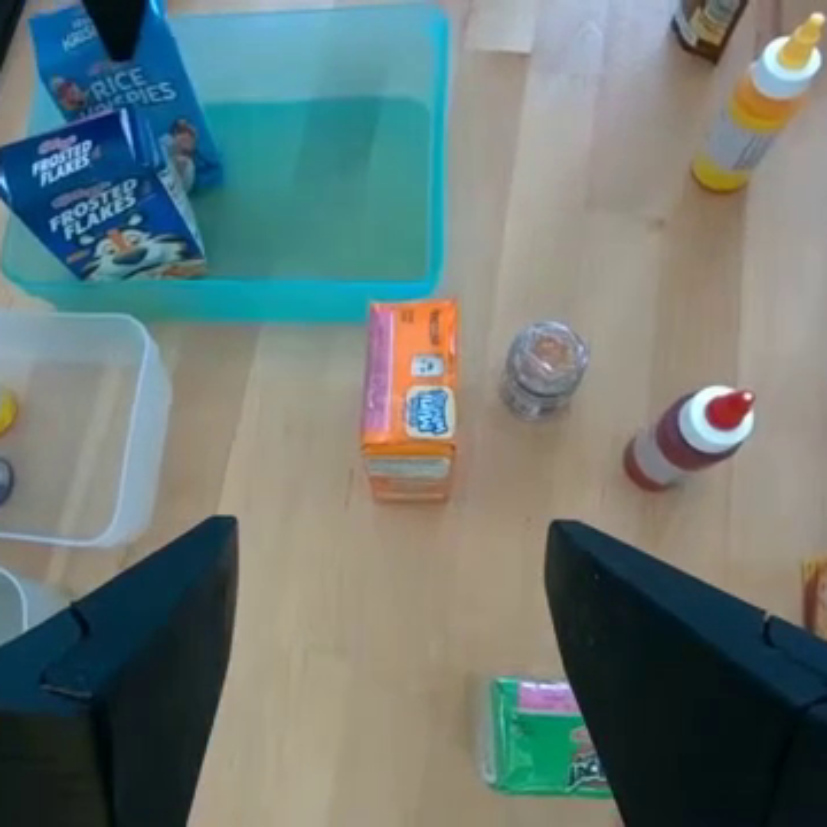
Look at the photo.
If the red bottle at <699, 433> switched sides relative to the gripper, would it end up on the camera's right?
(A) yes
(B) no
B
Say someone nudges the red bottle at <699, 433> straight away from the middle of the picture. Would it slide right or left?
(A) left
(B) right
B
